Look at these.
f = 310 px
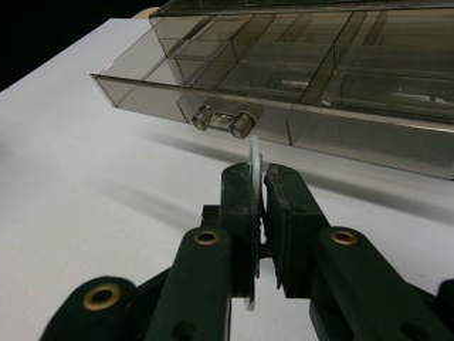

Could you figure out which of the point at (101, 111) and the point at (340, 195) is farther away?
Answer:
The point at (101, 111)
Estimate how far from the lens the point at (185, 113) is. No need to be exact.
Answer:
19 centimeters
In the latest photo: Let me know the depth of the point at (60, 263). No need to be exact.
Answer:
24 centimeters
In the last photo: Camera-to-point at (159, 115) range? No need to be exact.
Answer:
21 centimeters
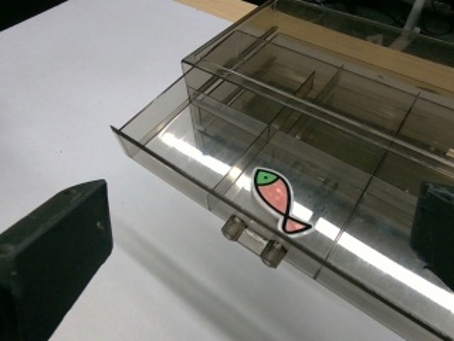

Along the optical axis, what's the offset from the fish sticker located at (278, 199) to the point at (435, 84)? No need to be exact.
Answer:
5 centimeters
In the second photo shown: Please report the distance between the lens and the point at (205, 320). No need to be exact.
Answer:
22 centimeters
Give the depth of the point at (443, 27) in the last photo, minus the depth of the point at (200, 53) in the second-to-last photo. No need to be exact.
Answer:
127 centimeters
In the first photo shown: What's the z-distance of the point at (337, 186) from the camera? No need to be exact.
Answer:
22 centimeters
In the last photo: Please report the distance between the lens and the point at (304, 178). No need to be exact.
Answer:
19 centimeters
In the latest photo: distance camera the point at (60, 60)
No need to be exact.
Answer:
41 centimeters
